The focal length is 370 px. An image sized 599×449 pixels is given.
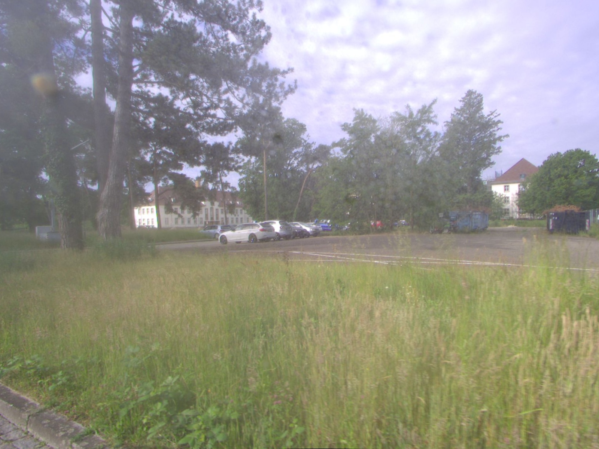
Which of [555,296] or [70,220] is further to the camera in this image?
[70,220]

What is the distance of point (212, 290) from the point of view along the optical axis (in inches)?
215

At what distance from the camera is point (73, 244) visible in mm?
14077

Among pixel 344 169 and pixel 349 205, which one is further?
pixel 349 205

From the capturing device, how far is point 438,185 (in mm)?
28680

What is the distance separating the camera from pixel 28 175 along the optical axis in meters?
37.9

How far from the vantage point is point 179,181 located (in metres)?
43.7

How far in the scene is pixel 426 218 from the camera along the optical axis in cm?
2868

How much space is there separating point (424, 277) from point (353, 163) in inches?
988

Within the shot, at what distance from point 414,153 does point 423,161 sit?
2414mm

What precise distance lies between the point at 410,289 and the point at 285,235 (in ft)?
78.7

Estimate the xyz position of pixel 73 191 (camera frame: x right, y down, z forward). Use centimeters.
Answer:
(-832, -117, 1414)

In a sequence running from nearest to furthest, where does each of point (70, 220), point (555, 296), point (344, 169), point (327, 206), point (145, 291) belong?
1. point (555, 296)
2. point (145, 291)
3. point (70, 220)
4. point (344, 169)
5. point (327, 206)

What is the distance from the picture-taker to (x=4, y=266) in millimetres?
10393

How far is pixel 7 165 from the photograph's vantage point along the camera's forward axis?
36.3 metres

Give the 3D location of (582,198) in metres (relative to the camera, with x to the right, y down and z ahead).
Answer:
(57.99, -5.13, 72.16)

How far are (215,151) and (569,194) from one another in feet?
228

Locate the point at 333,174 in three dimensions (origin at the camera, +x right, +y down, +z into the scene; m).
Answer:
(2.75, -3.90, 29.82)

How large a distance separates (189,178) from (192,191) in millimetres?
5262

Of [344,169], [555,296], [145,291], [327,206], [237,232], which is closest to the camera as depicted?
[555,296]

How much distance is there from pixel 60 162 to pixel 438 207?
2378 cm

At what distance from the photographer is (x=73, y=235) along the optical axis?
1408 cm

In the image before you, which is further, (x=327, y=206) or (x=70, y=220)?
(x=327, y=206)
